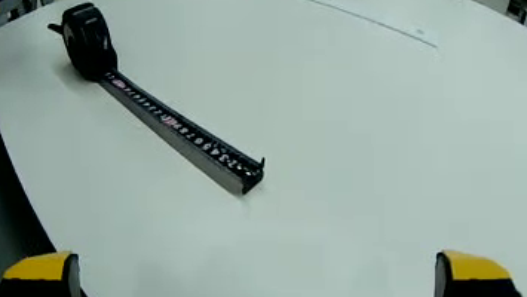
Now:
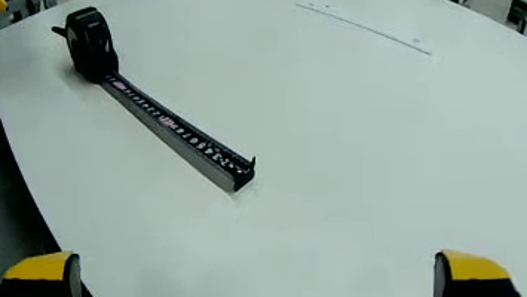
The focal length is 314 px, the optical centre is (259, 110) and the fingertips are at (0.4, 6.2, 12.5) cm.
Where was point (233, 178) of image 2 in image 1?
[241, 180]
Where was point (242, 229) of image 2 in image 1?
[249, 228]
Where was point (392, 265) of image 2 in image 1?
[394, 260]
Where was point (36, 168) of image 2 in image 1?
[33, 171]
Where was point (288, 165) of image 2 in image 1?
[294, 162]
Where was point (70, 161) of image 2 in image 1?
[68, 163]
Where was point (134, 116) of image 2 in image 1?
[134, 115]
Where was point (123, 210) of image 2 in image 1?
[125, 215]
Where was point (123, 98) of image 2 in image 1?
[123, 97]
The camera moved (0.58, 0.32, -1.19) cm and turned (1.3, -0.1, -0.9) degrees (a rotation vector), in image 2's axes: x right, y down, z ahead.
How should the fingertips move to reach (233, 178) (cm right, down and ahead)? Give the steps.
Match in image 1: (241, 180)
Lens distortion: small
Without the rotation = (241, 180) rotated by (-1.3, 0.1, 0.9) degrees = (240, 187)
Disparity in y = 187 − 178 = 9 px, too small to triangulate
Estimated depth ≈ 24.6 cm
Right of the camera = (x − centre x) × depth ÷ focal length = (233 − 259) × 24.6 ÷ 314 = -2.0 cm
Down from the camera = (y − centre y) × depth ÷ focal length = (178 − 110) × 24.6 ÷ 314 = 5.3 cm
From the fingertips = (right, down, depth) − fingertips = (-2.0, 5.3, 24.6) − (0.4, 6.2, 12.5) = (-2.4, -0.9, 12.1) cm
If I closed now, would that point be between the fingertips? no
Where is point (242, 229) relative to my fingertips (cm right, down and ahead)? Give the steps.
Match in image 1: (249, 228)
Lens distortion: small
Without the rotation = (249, 228) rotated by (-1.3, 0.1, 0.9) degrees = (248, 236)
Disparity in y = 236 − 229 = 7 px, too small to triangulate
Estimated depth ≈ 22.4 cm
Right of the camera ≈ -1.2 cm
Down from the camera ≈ 9.0 cm
From the fingertips = (right, down, depth) − fingertips = (-1.2, 9.0, 22.4) − (0.4, 6.2, 12.5) = (-1.6, 2.8, 9.9) cm
If I closed now, would that point be between the fingertips? no
